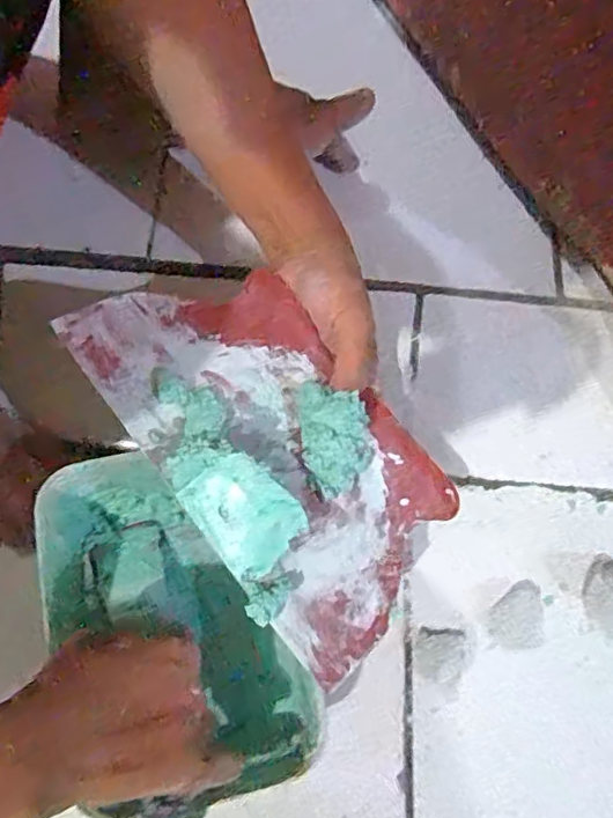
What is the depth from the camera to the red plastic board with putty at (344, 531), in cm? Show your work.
Edges: (102, 300), (371, 649)
Physical span across the view ≈ 22.6 cm
Apparent span = √((371 − 102)² + (649 − 300)²) = 441 px
Focal length ≈ 660 px
Depth = focal length × physical span / apparent span = 660 × 22.6 / 441 = 33.8 cm
